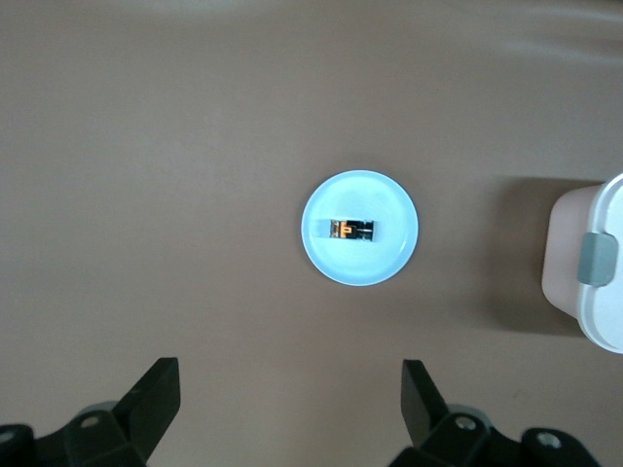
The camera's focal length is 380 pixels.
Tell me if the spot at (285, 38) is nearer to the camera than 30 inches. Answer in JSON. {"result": true}
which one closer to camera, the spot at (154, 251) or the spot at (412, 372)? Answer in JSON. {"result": "spot at (412, 372)"}
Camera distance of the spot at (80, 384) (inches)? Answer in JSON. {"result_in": 26.2}
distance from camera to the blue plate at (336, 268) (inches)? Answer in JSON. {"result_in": 24.5}
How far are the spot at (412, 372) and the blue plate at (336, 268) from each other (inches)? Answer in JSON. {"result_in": 19.1}
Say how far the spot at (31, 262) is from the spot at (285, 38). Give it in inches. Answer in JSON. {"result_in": 22.6}
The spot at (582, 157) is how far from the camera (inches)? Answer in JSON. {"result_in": 23.7}
